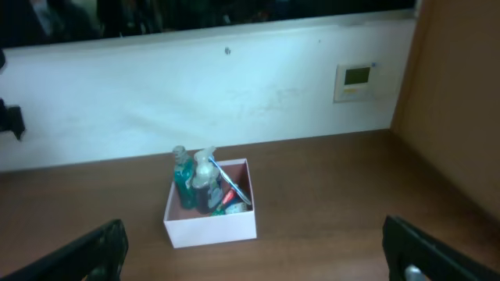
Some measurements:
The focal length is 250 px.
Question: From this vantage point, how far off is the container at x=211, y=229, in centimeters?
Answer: About 54.7 centimeters

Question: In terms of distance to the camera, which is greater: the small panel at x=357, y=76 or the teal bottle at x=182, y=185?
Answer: The small panel

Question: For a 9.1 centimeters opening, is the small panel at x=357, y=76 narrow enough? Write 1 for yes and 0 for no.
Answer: 0

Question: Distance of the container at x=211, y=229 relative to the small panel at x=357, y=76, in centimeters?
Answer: About 65.1 centimeters

